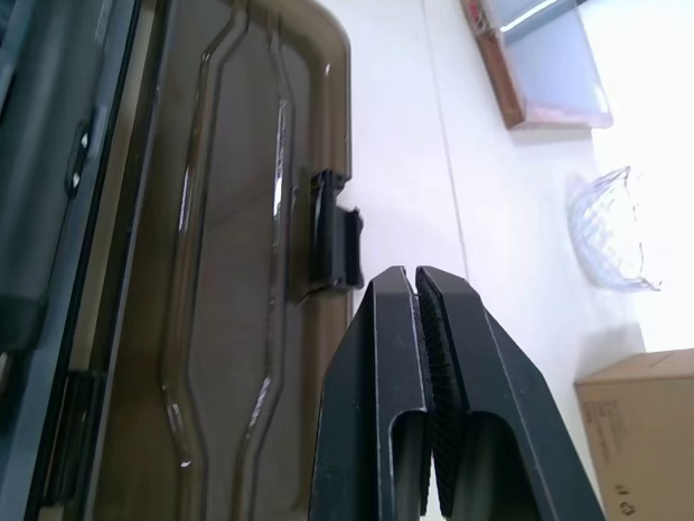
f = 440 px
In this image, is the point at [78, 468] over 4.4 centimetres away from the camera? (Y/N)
Y
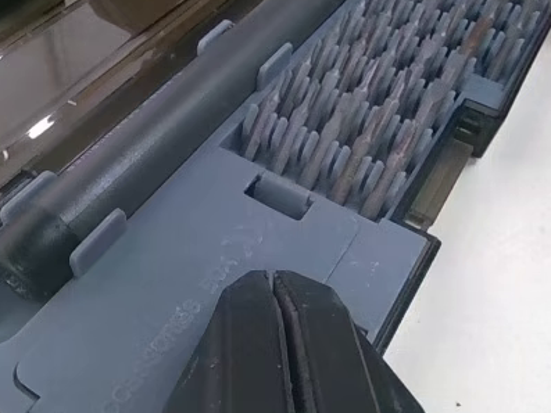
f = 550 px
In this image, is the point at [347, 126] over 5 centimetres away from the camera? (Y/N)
Y
